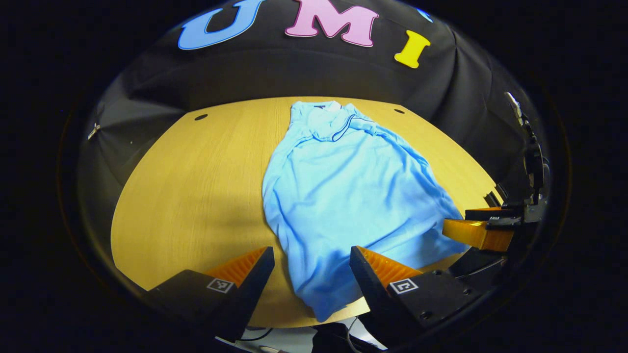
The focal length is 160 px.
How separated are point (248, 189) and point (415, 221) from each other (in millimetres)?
241

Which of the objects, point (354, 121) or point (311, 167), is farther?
point (354, 121)

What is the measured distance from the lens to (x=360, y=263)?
105mm

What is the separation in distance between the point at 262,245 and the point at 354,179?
0.169 metres

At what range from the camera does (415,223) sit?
179mm

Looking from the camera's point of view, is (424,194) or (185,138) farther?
(185,138)

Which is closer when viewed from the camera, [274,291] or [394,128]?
[274,291]

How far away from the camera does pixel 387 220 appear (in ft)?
0.621

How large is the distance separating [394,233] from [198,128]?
0.546 m

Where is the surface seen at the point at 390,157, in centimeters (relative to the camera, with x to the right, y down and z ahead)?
(14.8, -5.2, 29.3)

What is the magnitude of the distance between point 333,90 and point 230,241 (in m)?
0.696

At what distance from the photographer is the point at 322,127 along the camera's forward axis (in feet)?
1.166

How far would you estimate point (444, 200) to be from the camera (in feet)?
0.656

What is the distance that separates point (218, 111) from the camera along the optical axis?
447 millimetres

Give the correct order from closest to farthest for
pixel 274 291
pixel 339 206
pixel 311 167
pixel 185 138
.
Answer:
1. pixel 274 291
2. pixel 339 206
3. pixel 311 167
4. pixel 185 138

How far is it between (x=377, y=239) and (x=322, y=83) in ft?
2.121

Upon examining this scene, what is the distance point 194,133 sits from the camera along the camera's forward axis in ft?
1.081

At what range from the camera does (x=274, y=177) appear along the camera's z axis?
226 mm

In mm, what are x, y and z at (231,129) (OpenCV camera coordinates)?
(-217, -144, 339)

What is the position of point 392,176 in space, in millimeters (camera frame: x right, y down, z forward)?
(130, -7, 252)

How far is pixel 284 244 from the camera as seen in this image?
0.155 m

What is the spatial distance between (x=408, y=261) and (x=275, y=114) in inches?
19.08

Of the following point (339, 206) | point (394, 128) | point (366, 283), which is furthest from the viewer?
point (394, 128)
